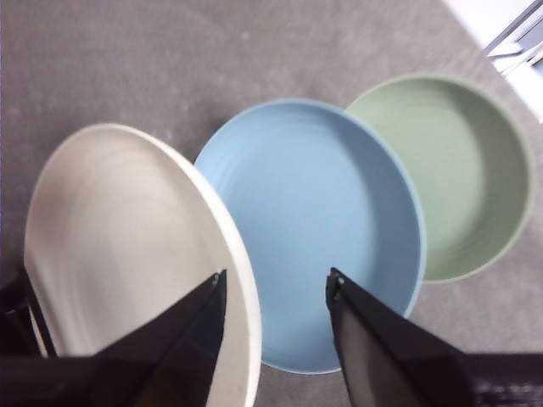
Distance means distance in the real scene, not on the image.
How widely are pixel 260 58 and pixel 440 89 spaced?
26.2 cm

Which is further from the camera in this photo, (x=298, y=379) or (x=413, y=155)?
(x=413, y=155)

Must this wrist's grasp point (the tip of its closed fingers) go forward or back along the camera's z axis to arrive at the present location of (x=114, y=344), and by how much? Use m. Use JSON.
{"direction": "back", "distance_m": 0.048}

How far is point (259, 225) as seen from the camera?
0.32 m

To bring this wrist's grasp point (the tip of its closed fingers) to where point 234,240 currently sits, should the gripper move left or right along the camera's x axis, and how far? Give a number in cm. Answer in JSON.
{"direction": "left", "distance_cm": 1.9}

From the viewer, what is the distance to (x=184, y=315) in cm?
9.7

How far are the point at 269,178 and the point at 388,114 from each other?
0.510ft

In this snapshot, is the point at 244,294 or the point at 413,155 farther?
the point at 413,155

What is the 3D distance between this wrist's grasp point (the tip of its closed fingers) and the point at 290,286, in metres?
0.18

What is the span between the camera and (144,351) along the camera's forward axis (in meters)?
0.08

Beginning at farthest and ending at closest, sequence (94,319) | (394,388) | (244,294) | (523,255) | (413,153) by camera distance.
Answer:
(523,255)
(413,153)
(94,319)
(244,294)
(394,388)

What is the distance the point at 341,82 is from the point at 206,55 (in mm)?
202

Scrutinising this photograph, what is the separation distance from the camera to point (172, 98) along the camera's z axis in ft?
1.44

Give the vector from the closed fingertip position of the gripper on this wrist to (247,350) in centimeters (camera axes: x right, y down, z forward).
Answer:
(-1.2, 3.1, 2.0)

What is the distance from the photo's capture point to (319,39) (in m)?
0.60

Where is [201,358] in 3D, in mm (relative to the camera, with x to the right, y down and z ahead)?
(-21, 41, 104)

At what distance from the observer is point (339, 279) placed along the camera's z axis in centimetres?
12.1

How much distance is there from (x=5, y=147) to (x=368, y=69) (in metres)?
0.50

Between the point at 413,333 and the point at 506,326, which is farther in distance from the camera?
the point at 506,326

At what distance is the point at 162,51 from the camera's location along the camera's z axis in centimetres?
46.8

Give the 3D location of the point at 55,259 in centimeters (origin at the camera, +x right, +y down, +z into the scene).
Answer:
(-15.9, 4.0, 27.6)

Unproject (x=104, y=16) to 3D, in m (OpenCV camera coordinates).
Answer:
(-0.205, -0.222, 0.457)

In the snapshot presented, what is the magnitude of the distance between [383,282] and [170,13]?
1.448 ft

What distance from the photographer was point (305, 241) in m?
0.30

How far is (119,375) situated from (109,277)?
21.6 centimetres

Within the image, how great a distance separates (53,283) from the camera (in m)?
0.28

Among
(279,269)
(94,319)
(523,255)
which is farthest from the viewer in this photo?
(523,255)
